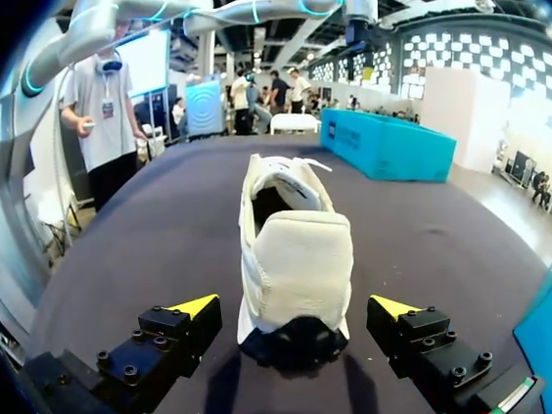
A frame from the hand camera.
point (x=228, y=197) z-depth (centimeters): 36.8
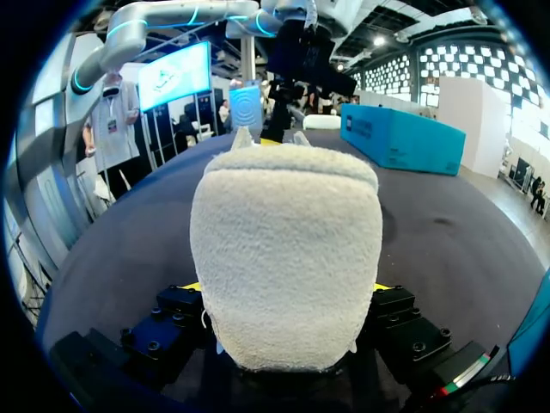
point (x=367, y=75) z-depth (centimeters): 518.7
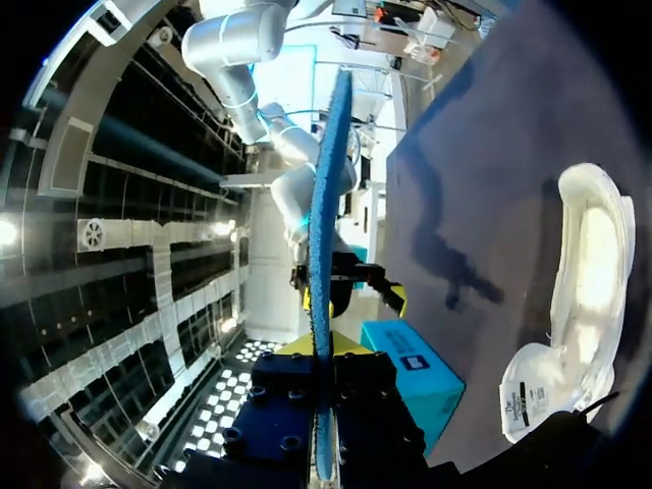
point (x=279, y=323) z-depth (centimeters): 801.6
